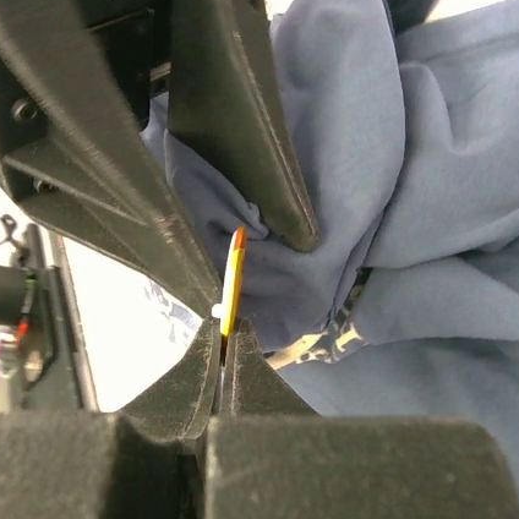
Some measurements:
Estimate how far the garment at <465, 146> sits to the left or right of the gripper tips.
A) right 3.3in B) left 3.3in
A
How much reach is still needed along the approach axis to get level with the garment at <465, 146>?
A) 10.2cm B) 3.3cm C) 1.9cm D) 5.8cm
D
